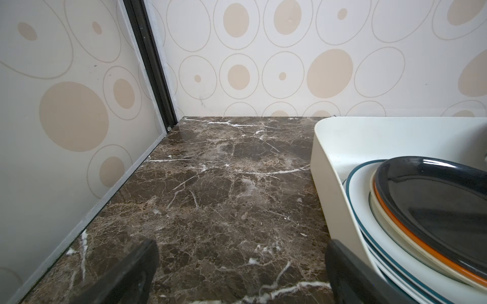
Suppose you drive the end effector forward by 20 cm. Would you still come up short of the black plate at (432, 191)?
No.
how much left or right till im lined up with the black plate
Give it in centimeters. Number only. Count right as positive.
+22.3
